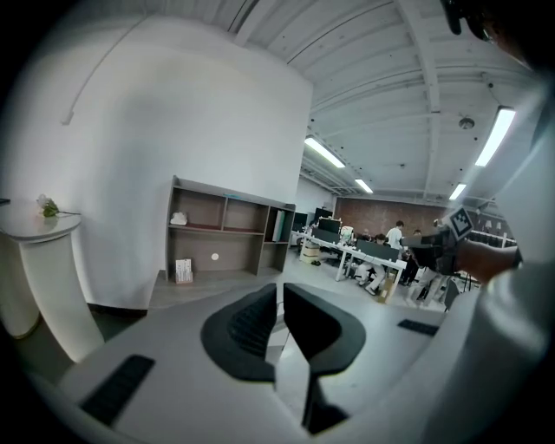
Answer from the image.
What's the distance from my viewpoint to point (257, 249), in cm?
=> 98.9
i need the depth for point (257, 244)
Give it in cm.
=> 100.9
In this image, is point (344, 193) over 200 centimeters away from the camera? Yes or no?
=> yes
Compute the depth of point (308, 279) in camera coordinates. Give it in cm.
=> 256.6
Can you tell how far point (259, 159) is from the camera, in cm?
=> 95.7
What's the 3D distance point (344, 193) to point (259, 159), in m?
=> 5.905
